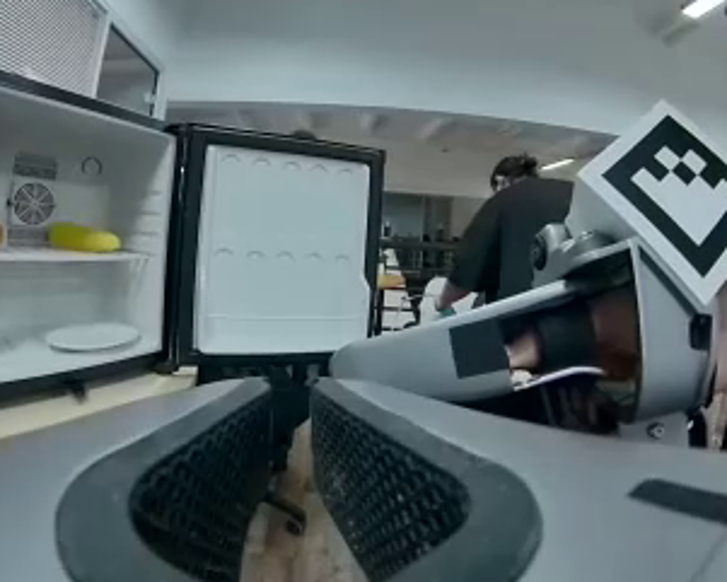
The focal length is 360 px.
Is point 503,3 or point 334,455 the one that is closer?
point 334,455

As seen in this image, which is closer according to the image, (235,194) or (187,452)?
(187,452)

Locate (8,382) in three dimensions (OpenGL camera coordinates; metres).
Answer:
(-0.477, -0.164, -0.375)

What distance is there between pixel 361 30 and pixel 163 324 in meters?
2.841

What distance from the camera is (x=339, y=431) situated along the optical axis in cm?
10.6

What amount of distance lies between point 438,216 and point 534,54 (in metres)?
2.036

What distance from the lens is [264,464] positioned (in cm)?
11.3

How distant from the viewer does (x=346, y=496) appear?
0.105 metres

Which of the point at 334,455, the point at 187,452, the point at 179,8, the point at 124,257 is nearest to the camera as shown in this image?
the point at 187,452

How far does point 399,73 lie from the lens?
2.545 m

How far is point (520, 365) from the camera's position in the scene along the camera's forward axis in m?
0.145

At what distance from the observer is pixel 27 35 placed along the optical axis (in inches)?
38.41

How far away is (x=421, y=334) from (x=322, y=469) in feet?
0.198

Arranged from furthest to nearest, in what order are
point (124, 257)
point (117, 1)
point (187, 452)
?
1. point (117, 1)
2. point (124, 257)
3. point (187, 452)

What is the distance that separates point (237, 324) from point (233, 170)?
288mm

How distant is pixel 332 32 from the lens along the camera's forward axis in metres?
2.436

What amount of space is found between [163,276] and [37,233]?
0.877ft

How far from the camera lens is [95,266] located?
0.634m

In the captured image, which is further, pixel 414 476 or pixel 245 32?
pixel 245 32

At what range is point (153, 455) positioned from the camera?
0.068 metres

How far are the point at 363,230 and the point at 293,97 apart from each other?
231.1 cm

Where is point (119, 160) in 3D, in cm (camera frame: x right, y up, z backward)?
(-50.4, 25.3, -61.2)

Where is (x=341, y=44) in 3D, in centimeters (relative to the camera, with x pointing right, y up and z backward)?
(-10.7, 193.6, -246.3)
